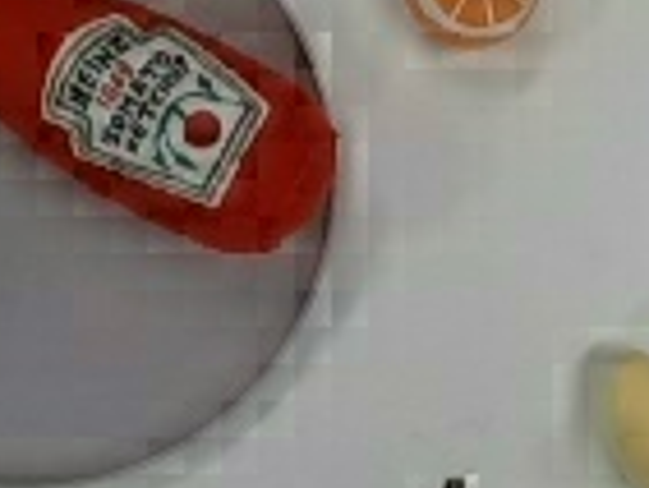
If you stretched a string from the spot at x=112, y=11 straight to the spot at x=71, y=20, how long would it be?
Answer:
1.5 centimetres
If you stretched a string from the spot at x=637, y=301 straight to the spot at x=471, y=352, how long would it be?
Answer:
7.0 centimetres
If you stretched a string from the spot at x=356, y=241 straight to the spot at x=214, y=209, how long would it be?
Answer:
8.3 centimetres
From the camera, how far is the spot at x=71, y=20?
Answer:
52.5 centimetres
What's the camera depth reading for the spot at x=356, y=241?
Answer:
57.8 centimetres
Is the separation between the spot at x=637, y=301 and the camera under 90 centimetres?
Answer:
Yes
